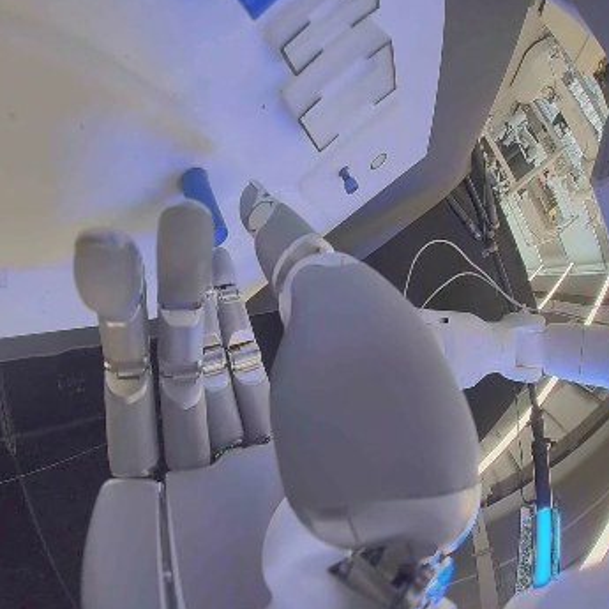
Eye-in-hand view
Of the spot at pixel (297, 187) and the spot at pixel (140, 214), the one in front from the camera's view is the spot at pixel (140, 214).
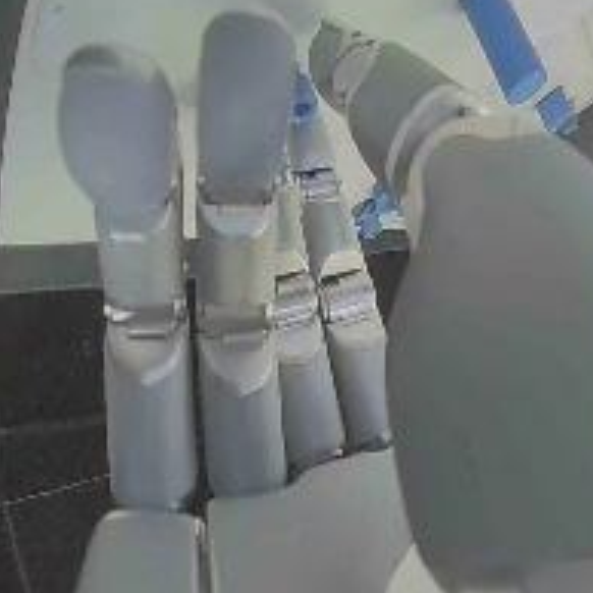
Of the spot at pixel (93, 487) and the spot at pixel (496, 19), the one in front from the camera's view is the spot at pixel (496, 19).
